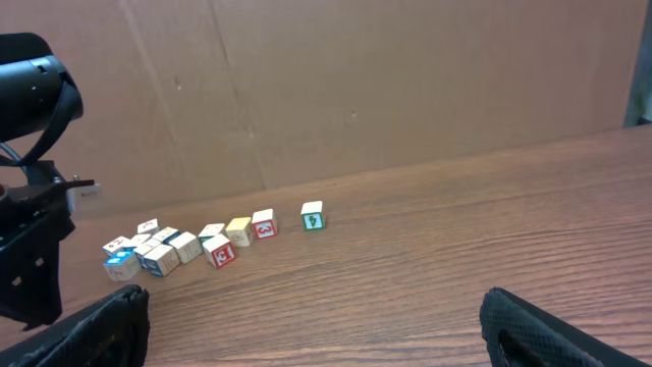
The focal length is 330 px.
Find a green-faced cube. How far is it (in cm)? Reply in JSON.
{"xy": [313, 220], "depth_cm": 47.6}
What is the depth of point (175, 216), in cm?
62.2
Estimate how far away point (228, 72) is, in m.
0.560
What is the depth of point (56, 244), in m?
0.267
